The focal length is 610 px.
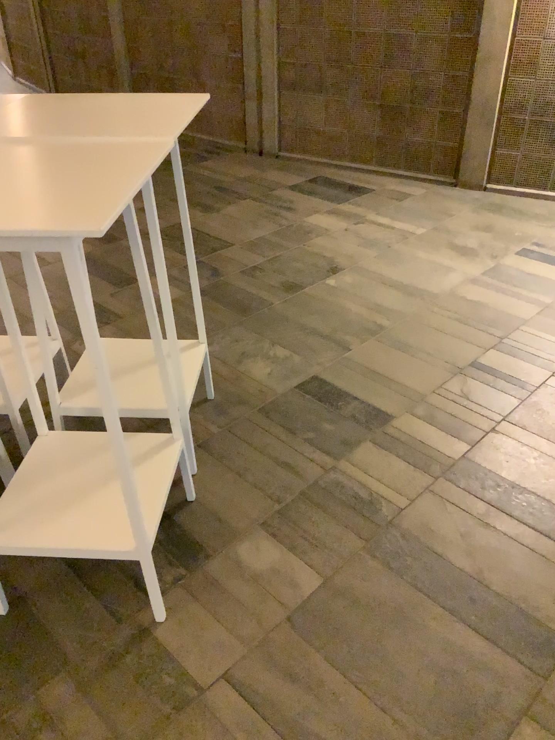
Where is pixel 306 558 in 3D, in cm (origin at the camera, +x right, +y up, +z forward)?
(9, -61, 190)

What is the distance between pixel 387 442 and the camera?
7.73 ft

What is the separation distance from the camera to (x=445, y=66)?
14.8 ft

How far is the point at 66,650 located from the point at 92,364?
867 mm

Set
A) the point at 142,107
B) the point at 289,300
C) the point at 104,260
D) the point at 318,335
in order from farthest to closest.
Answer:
the point at 104,260, the point at 289,300, the point at 318,335, the point at 142,107

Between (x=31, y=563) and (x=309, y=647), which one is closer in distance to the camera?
(x=309, y=647)

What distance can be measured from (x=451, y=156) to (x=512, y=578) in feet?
12.4

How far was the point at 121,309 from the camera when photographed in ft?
10.5

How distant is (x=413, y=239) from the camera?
4035 mm

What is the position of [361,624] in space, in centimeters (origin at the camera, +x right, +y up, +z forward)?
(24, -73, 171)

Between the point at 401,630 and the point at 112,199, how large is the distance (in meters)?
1.34

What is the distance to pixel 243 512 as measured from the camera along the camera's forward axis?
207 centimetres

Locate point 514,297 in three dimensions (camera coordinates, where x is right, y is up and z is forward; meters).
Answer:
(1.29, 0.35, 3.32)

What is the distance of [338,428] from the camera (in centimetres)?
243

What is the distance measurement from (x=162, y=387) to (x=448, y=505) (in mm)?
1040

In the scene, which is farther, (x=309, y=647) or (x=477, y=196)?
(x=477, y=196)

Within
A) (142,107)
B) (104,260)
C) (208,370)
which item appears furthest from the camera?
(104,260)

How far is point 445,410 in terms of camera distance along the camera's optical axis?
2.52 m

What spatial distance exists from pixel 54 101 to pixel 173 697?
1775 mm

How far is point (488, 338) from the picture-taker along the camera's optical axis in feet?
9.78

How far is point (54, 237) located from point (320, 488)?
53.8 inches

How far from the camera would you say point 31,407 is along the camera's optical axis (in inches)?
79.9

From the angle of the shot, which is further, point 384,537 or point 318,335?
point 318,335
